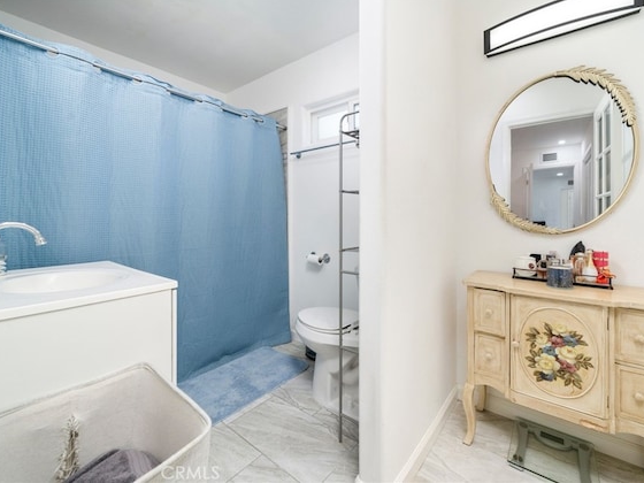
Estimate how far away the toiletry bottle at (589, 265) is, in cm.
123.7
